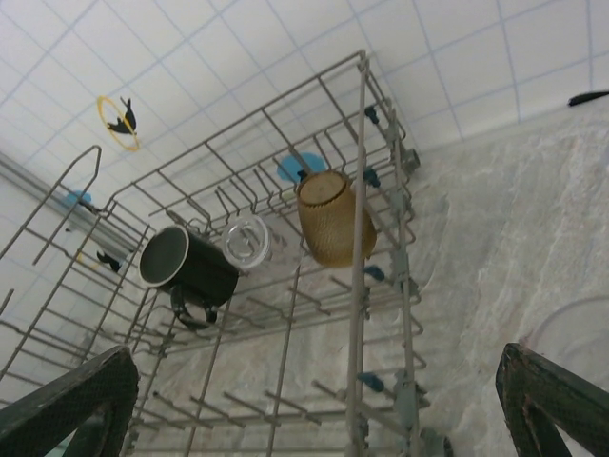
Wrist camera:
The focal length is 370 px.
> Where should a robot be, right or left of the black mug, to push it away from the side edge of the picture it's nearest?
Left
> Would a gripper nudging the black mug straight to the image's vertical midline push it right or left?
Right
